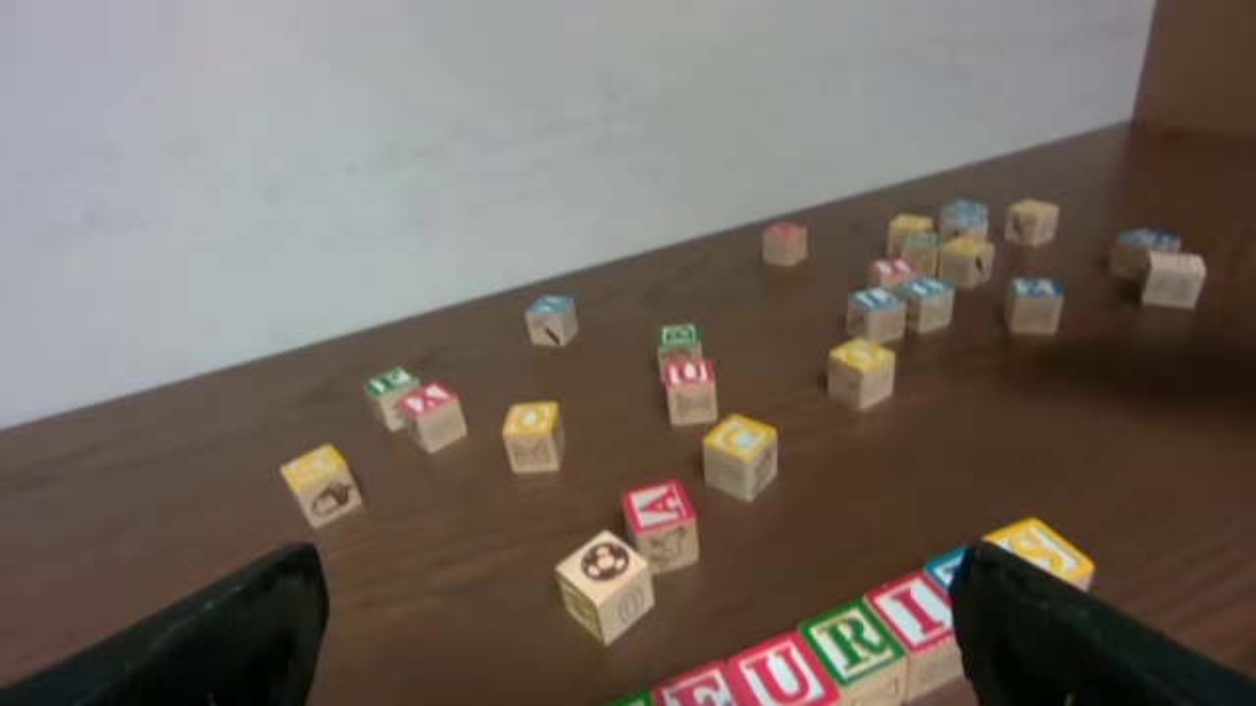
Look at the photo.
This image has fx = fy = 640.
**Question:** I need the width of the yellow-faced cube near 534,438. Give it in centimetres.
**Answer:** about 3.6 centimetres

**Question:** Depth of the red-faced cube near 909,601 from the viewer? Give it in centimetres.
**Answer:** about 24.5 centimetres

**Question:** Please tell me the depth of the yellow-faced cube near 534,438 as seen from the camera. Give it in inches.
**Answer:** about 14.6 inches

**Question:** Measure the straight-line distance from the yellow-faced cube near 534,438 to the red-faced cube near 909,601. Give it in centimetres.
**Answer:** about 21.2 centimetres

